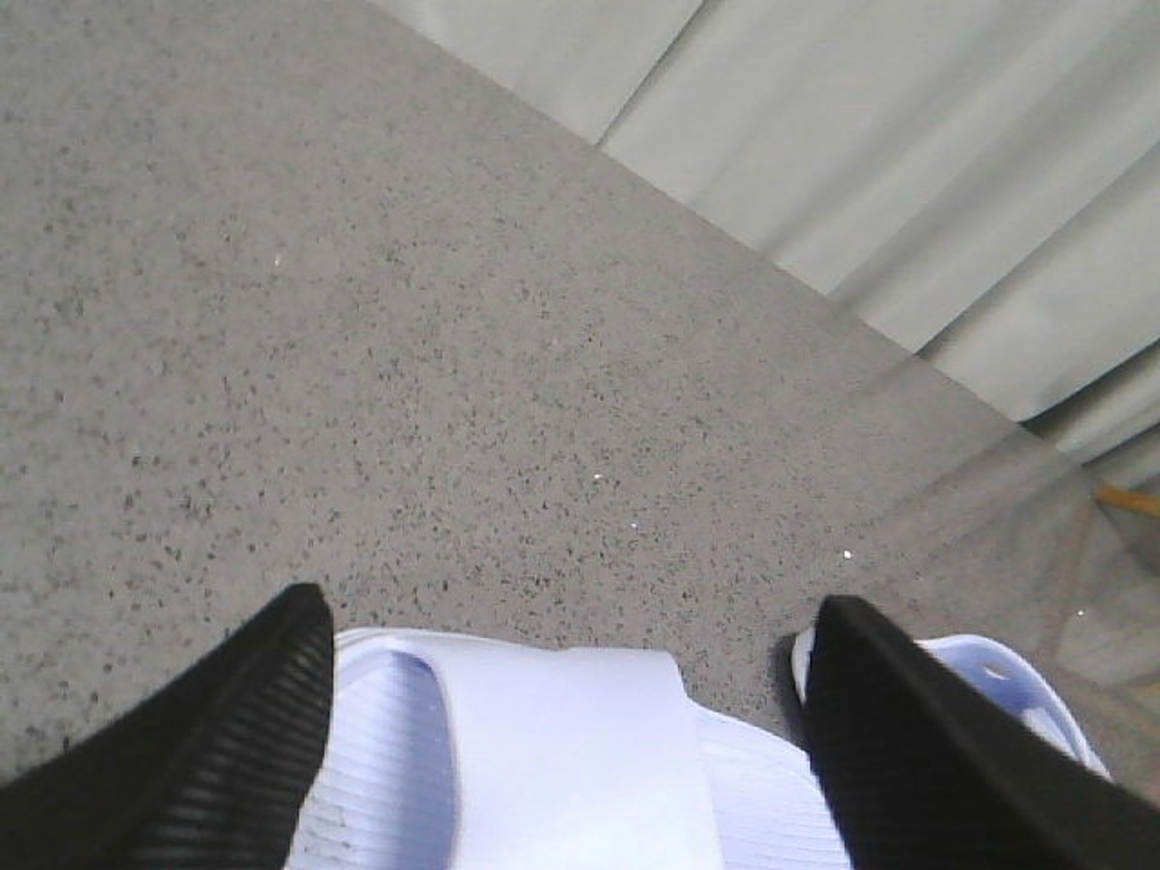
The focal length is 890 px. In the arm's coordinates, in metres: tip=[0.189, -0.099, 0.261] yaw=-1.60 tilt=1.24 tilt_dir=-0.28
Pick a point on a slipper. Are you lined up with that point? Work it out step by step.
Slipper: pixel (481, 753)
Where the gripper would land if lowered vertically: below the image
Error right in the image ≈ 0.054 m
Error up in the image ≈ 0.040 m
Image right, in the arm's axes = (cos(yaw), sin(yaw)) = (cos(-1.60), sin(-1.60)) = (-0.029, -1.000)
Image up, in the arm's axes = (-sin(yaw), cos(yaw)) = (1.000, -0.029)
Move = error right × image right + error up × image up = 0.054 × (-0.029, -1.000) + 0.040 × (1.000, -0.029) = (0.038, -0.055) m
Target = tip + move = (0.189, -0.099) + (0.038, -0.055) = (0.227, -0.154) m
Length of the move = √(0.038² + (-0.055)²) = 0.067 m
Lined up (within 0.02 m)? 0.067 ≥ 0.02, so no
